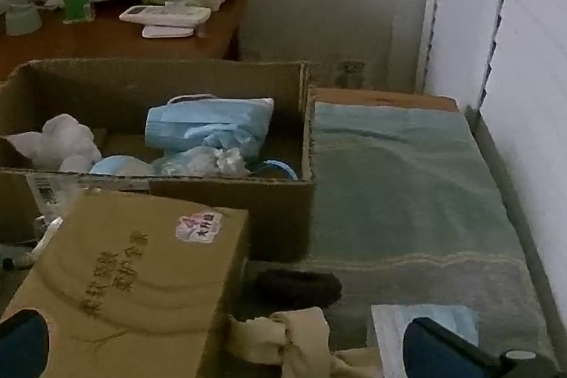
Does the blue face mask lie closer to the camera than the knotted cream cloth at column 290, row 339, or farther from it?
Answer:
farther
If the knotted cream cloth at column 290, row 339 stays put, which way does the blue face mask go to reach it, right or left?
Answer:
right
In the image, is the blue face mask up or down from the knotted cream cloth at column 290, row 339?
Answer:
up
